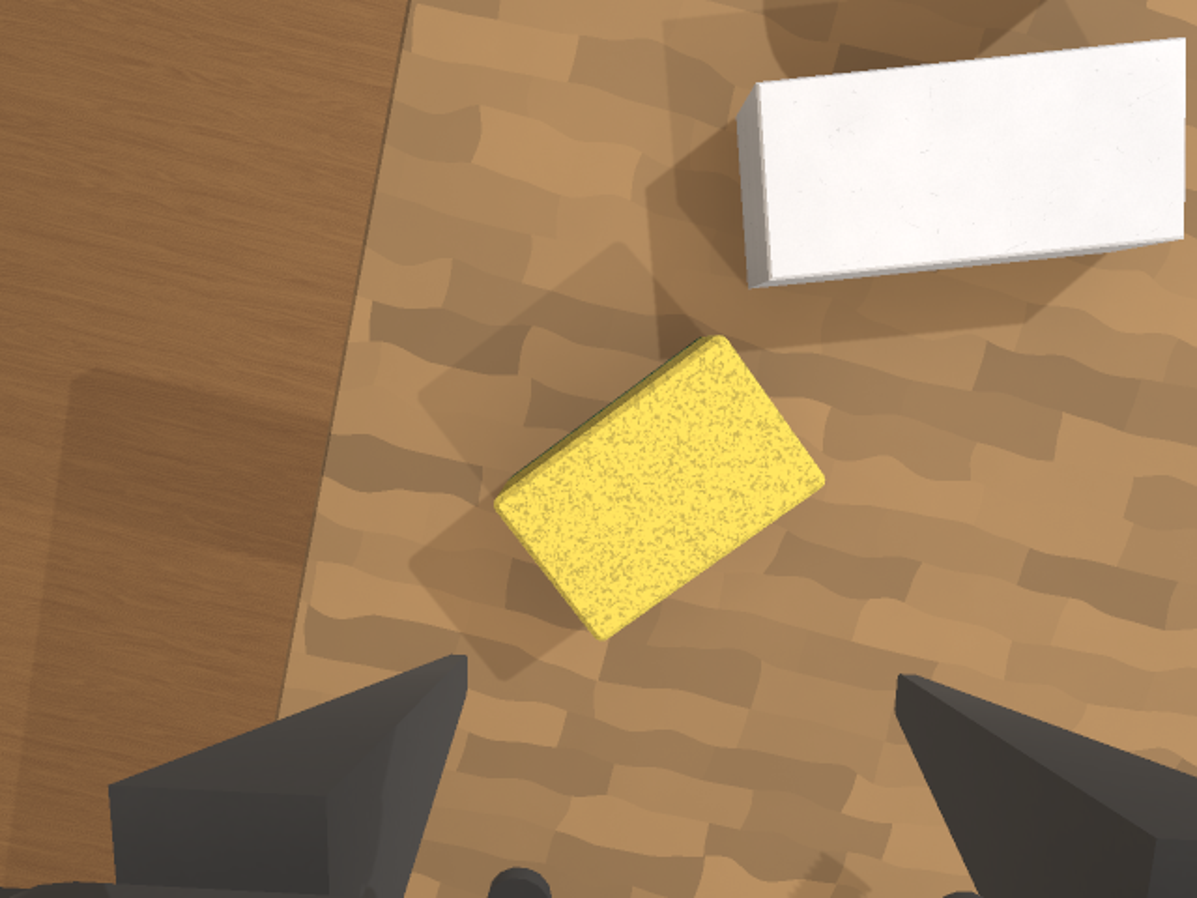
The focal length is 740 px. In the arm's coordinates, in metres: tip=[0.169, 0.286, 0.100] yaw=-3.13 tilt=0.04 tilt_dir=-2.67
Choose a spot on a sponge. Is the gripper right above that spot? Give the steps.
Sponge: at (657, 485)
Going straight down, the gripper lands at: (641, 518)
Error right in the image ≈ 0.004 m
Error up in the image ≈ 0.011 m
Image right, in the arm's axes = (cos(yaw), sin(yaw)) = (cos(-3.13), sin(-3.13)) = (-1.000, -0.012)
Image up, in the arm's axes = (-sin(yaw), cos(yaw)) = (0.012, -1.000)
Move = error right * image right + error up * image up = 0.004 * (-1.000, -0.012) + 0.011 * (0.012, -1.000) = (-0.004, -0.011) m
New position = tip + move = (0.169, 0.286) + (-0.004, -0.011) = (0.165, 0.275) m
Length of the move = sqrt((-0.004)^2 + (-0.011)^2) = 0.012 m
Lined up (within 0.02 m)? 0.012 < 0.02, so yes
